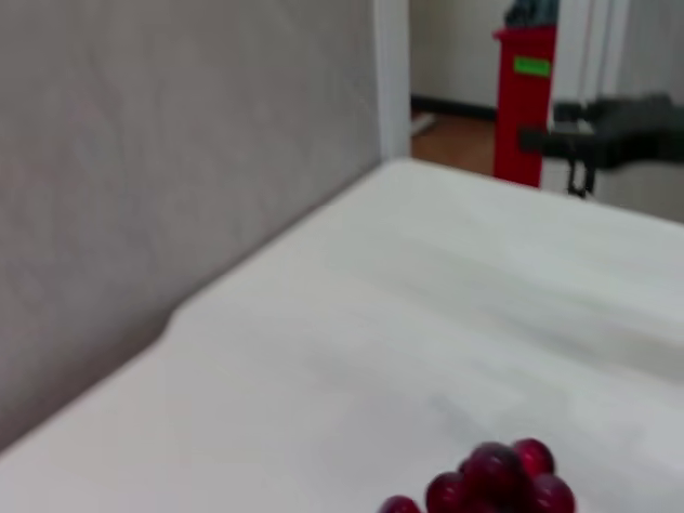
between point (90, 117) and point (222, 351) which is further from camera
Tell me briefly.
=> It's point (222, 351).
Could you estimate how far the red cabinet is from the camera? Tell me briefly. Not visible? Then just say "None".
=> Somewhere near 57.8 inches.
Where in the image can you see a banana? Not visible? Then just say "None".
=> None
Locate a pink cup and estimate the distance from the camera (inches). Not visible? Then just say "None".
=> None
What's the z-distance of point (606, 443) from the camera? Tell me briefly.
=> About 20.9 inches from the camera.
